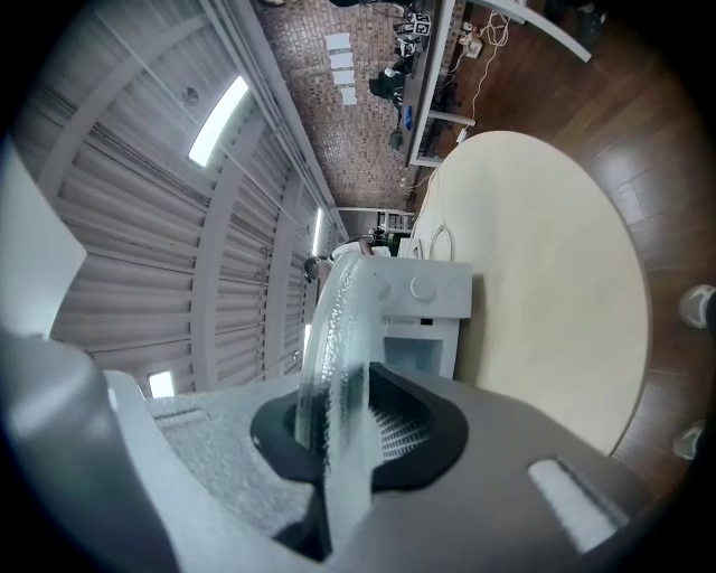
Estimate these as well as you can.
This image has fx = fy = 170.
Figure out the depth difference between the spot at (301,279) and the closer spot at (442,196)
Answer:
12.3 feet
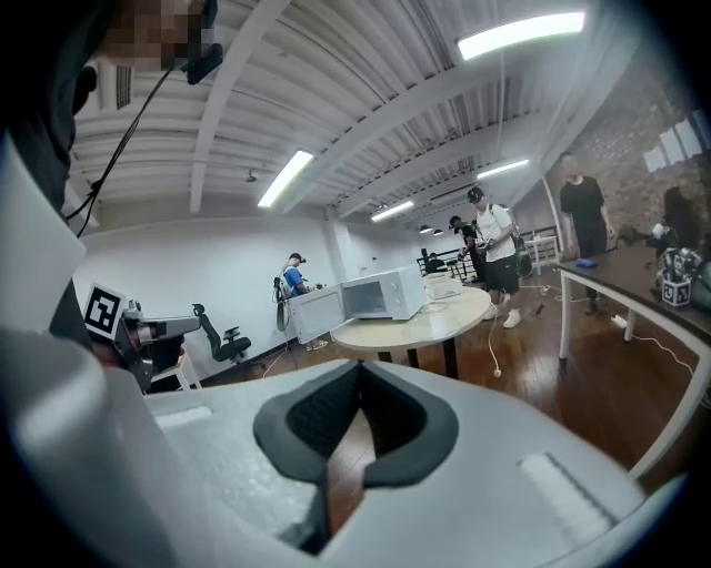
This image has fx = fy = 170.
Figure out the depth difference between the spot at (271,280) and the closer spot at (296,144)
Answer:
3.8 feet
